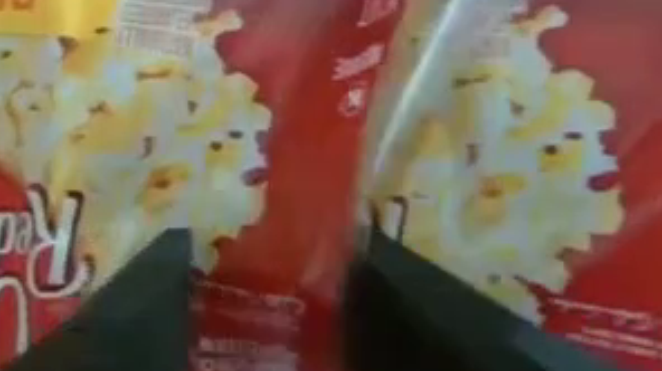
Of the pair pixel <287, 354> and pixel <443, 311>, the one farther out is pixel <287, 354>.
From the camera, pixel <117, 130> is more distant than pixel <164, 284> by 2.2 cm.
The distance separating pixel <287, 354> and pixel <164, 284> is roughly 2.7 cm.
